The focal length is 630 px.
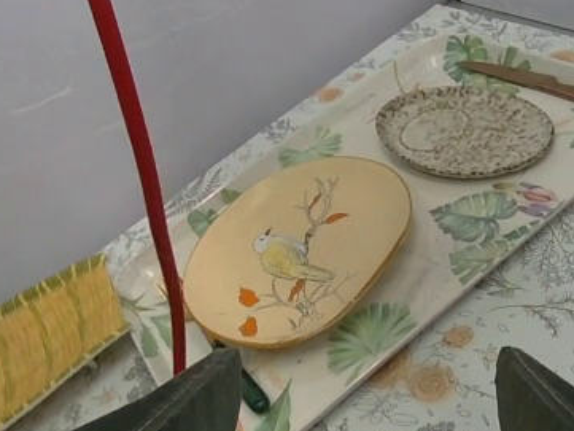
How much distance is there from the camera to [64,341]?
0.594 metres

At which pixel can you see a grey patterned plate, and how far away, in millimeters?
(465, 131), 550 millimeters

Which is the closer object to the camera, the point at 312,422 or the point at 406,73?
the point at 312,422

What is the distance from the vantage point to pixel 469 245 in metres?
0.459

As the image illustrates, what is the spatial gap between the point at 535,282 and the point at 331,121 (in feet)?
1.054

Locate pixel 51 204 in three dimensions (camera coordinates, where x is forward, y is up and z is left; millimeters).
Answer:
(720, 10, 252)

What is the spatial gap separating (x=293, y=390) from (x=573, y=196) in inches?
9.88

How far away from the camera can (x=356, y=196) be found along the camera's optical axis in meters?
0.536

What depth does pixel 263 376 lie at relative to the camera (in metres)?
0.461

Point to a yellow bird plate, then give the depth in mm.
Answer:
[296,248], 531 mm

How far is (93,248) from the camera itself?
757mm

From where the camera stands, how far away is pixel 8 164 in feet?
2.256

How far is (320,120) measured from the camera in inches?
26.36

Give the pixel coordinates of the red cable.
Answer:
(134, 134)

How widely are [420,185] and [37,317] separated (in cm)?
38.8

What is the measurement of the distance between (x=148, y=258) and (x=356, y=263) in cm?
24.4

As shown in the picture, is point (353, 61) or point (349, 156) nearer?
point (349, 156)

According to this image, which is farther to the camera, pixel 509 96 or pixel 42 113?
pixel 42 113

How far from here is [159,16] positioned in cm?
69.6

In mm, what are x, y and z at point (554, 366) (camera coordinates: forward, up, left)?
(363, -93, -165)

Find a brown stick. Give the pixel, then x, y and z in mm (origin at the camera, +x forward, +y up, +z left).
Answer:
(550, 86), at (551, 117, -238)
